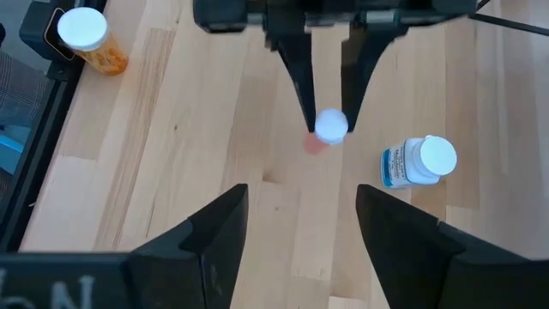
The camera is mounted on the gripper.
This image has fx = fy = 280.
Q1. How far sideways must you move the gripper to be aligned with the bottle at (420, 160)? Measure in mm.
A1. Right 134 millimetres.

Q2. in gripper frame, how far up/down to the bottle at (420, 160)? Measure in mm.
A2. Down 47 millimetres.

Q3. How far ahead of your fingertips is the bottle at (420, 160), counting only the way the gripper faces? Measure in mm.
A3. 154 millimetres.

